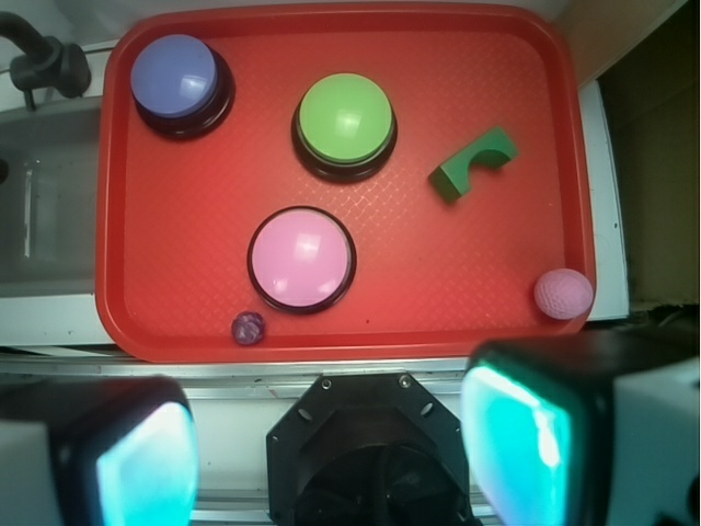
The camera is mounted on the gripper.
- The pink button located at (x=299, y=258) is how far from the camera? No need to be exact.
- roughly 11in
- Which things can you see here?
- Three buttons, an arch block, two balls, a tray, a sink, a tap and gripper parts.
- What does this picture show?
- A camera on a gripper looks down at a tray holding colourful push buttons, an arch-shaped block and two small balls, next to a sink.
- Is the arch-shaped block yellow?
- No, it's green.
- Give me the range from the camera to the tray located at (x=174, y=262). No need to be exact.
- roughly 12in
